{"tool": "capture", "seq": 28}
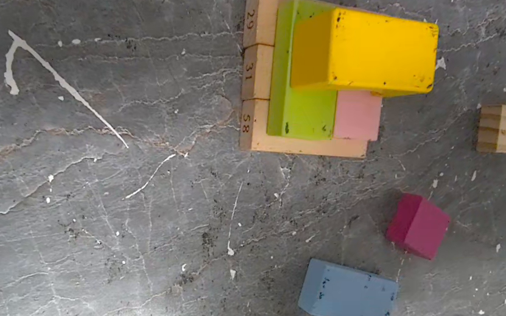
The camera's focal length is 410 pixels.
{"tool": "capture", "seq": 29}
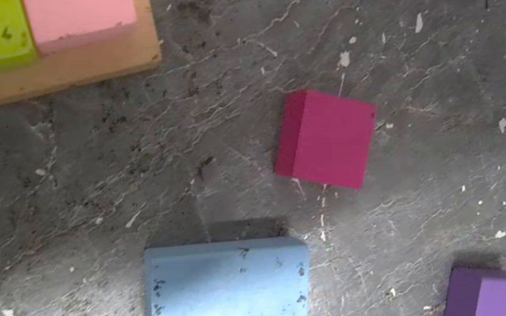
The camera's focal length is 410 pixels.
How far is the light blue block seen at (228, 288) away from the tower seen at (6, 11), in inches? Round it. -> 4
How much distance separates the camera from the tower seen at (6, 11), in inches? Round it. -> 4
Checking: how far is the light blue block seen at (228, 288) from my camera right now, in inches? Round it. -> 6
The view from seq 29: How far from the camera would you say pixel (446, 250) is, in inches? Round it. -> 8
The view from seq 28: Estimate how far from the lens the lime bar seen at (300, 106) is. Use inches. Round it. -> 8
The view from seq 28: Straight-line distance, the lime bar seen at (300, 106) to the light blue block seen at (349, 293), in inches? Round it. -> 4
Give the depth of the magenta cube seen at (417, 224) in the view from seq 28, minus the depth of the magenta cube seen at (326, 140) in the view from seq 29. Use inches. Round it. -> 5
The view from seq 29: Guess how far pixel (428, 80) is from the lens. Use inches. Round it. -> 8
